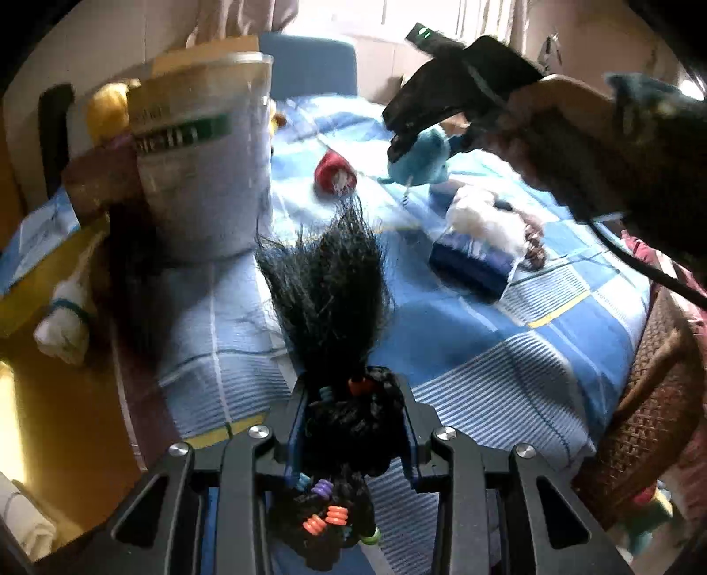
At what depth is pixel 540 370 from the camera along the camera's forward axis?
15.3cm

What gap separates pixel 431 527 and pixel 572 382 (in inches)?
5.78

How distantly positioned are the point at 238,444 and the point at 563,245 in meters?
0.445

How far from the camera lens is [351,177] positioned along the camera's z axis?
32.0 centimetres

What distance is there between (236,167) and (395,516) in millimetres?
243

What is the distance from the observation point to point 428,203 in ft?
1.059

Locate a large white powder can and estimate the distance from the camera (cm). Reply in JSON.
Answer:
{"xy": [203, 155], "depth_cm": 14.8}

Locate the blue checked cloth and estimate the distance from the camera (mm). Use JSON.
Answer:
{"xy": [477, 354], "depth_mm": 162}

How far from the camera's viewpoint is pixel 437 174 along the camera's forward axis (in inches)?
9.38

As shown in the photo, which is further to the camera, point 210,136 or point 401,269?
point 401,269

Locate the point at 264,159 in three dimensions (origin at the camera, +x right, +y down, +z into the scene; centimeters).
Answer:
(-7.3, -12.5, 19.4)

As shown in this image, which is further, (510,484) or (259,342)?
(259,342)

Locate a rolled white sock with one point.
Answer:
(66, 310)

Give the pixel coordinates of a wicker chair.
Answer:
(645, 398)

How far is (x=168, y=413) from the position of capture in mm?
120

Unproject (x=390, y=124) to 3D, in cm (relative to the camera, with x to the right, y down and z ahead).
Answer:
(3.2, -15.0, 18.2)

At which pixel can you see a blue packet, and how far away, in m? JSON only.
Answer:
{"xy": [473, 266], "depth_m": 0.206}

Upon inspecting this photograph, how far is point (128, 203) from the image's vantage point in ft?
0.598

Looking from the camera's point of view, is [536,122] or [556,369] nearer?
[536,122]

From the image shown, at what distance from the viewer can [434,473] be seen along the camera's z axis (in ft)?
0.210

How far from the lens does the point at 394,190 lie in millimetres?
333

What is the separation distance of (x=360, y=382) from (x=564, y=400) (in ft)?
0.511
